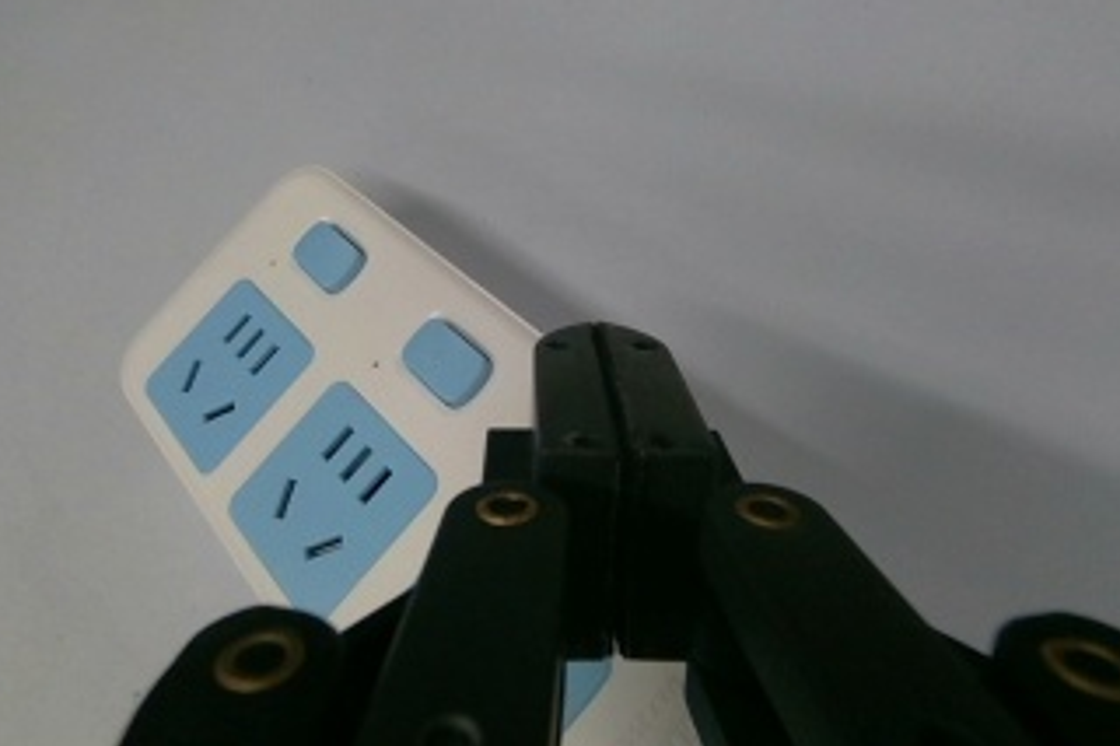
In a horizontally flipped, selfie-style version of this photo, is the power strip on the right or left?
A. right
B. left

A

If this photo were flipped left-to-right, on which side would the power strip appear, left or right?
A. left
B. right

B

